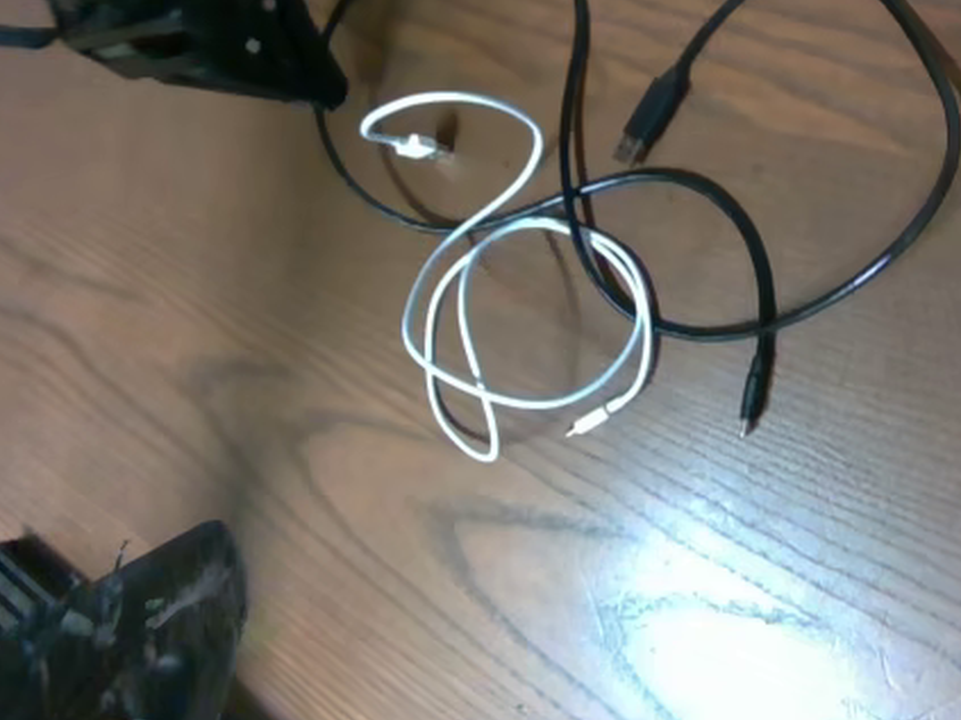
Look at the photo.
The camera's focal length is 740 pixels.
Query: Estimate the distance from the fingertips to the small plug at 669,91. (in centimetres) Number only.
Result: 26
